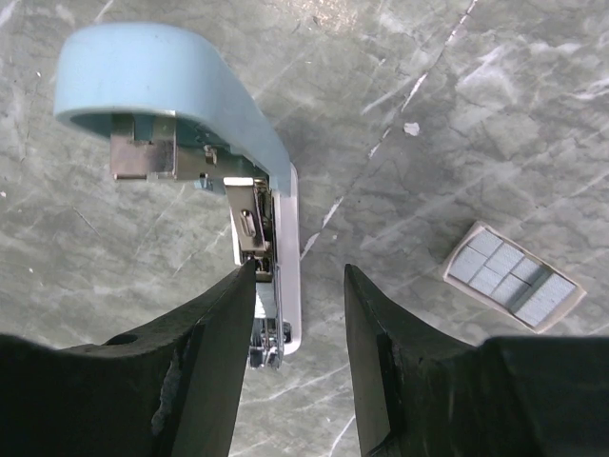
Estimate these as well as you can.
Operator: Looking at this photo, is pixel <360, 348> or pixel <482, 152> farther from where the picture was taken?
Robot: pixel <482, 152>
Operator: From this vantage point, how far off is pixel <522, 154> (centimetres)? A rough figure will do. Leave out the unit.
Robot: 16
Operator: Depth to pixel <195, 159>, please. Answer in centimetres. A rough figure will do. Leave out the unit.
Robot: 8
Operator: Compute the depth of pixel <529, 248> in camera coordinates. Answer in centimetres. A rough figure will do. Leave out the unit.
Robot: 18
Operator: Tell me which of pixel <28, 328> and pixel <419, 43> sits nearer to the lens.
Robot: pixel <419, 43>
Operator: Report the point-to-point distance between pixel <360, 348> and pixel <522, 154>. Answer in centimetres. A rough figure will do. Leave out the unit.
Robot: 12
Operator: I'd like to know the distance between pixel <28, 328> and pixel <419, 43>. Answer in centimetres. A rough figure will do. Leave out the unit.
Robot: 27
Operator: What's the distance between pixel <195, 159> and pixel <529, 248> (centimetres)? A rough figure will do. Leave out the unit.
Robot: 16
